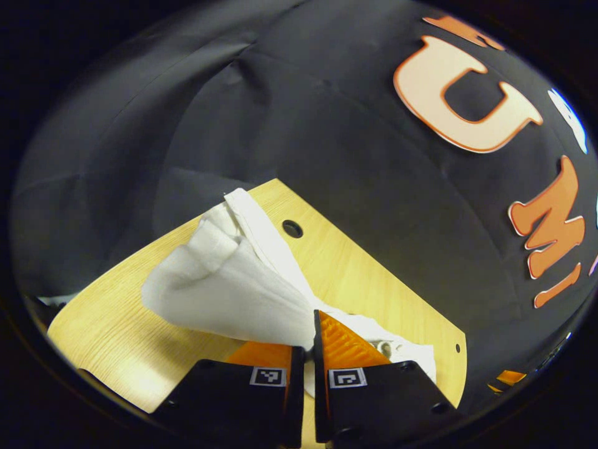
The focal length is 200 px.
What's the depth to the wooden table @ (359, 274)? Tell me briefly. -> About 487 mm from the camera.
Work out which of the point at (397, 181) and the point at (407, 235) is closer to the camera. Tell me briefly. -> Closer: the point at (397, 181)
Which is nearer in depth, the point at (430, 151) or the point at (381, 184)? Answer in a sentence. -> That would be the point at (430, 151).
